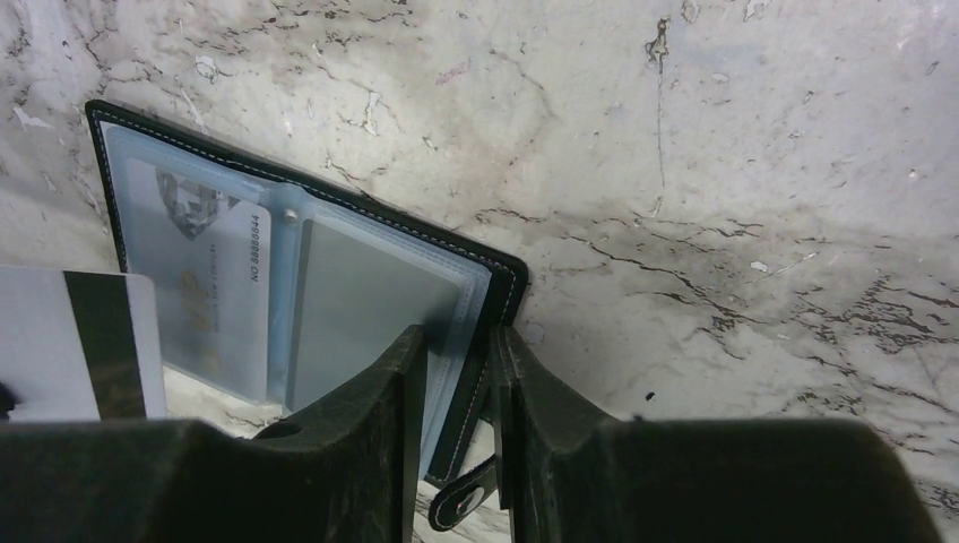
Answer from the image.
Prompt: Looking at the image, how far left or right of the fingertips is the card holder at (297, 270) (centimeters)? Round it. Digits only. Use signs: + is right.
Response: -5

